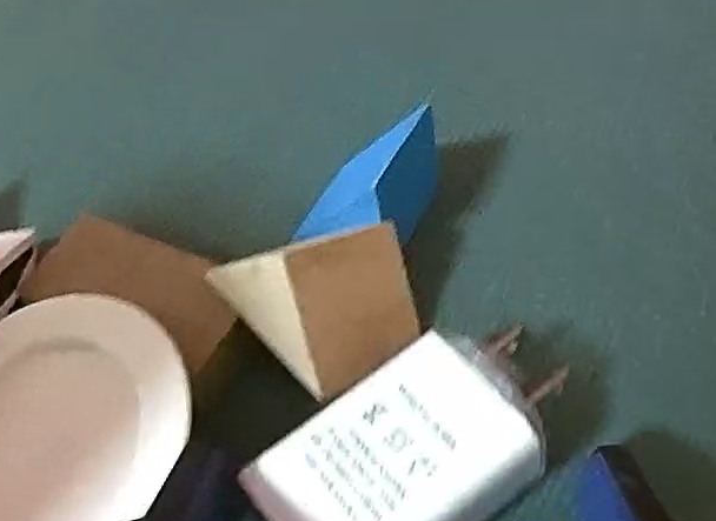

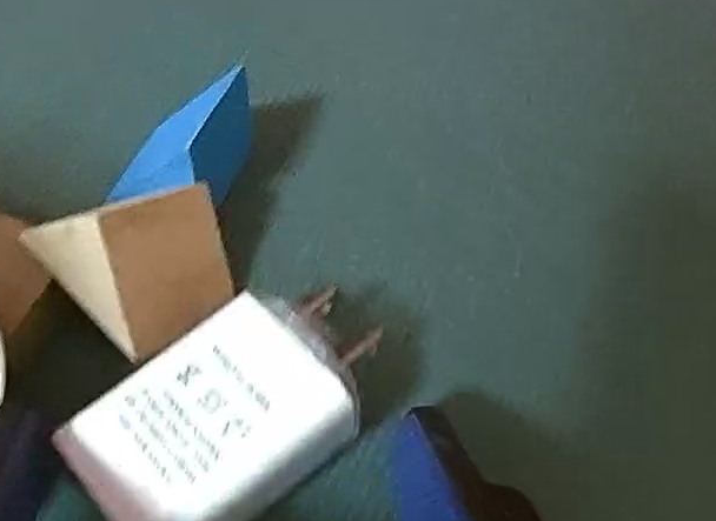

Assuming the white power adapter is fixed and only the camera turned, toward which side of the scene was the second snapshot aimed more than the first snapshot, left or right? Right
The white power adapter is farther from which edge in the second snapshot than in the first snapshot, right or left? Right
